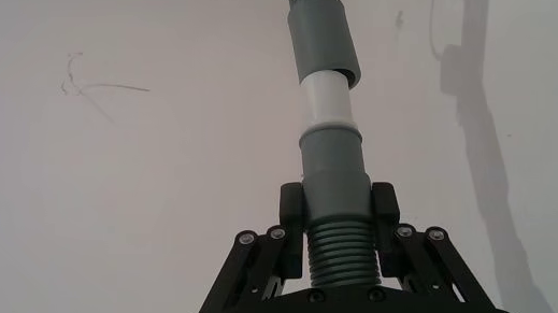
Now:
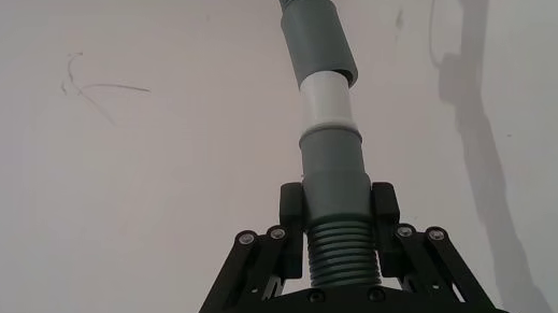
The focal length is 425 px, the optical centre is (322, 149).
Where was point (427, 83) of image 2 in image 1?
[426, 80]
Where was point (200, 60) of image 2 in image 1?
[201, 60]
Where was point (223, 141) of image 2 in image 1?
[223, 141]
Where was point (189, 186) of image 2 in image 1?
[189, 186]
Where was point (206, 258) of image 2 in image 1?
[206, 258]
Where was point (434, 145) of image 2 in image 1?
[434, 143]
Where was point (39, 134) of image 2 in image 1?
[39, 134]
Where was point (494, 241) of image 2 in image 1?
[493, 239]
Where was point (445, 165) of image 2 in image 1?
[444, 162]
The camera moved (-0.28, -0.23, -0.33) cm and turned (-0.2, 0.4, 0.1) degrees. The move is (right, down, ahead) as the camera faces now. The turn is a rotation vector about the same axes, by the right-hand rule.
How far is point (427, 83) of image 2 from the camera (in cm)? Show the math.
In image 1: (426, 80)
Lens distortion: small
Without the rotation = (426, 80) rotated by (0.2, -0.4, -0.1) degrees = (423, 78)
Parallax in y = 78 - 83 = -5 px, too small to triangulate
Depth ≈ 26.1 cm
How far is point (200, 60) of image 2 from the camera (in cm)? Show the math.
In image 1: (201, 60)
Lens distortion: small
Without the rotation = (201, 60) rotated by (0.2, -0.4, -0.1) degrees = (198, 58)
Parallax in x = 198 - 200 = -2 px, too small to triangulate
Depth ≈ 64.1 cm
